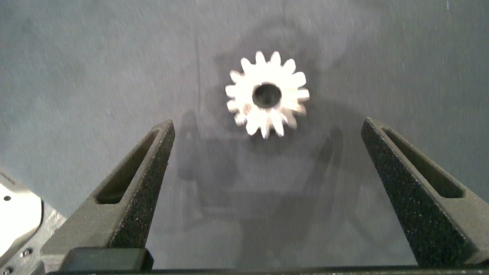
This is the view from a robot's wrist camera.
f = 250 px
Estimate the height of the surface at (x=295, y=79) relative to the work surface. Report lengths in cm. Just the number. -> 2.4
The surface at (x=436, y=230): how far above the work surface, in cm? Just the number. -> 8.1
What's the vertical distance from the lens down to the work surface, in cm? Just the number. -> 15.1
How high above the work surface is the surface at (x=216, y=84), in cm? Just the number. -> 0.0
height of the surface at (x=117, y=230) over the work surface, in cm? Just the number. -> 9.8
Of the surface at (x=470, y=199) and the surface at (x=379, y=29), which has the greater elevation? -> surface at (x=470, y=199)
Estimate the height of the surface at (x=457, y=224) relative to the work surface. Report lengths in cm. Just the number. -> 8.7
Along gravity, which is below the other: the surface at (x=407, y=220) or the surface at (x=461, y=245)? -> surface at (x=407, y=220)
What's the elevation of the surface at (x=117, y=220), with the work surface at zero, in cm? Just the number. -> 9.5
